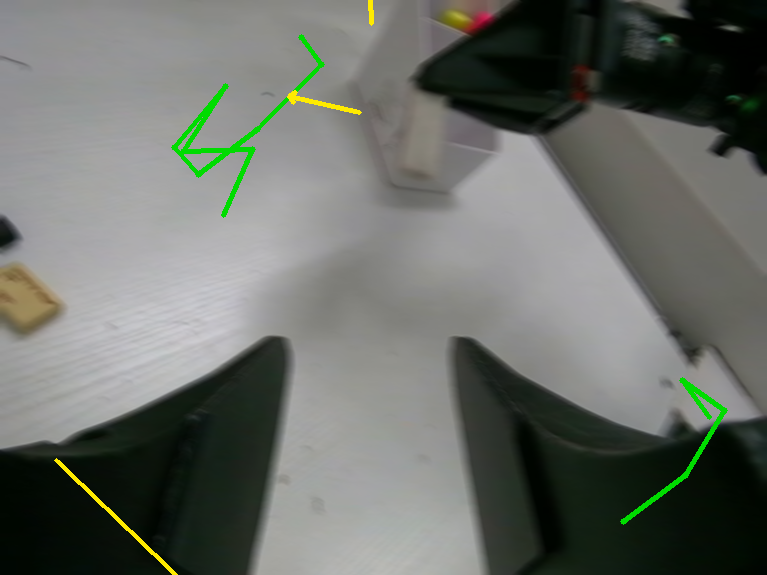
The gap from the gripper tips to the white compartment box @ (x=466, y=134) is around 16 in.
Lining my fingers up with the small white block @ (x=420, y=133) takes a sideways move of 1 in right.
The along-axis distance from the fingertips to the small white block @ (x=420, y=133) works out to 6 in.
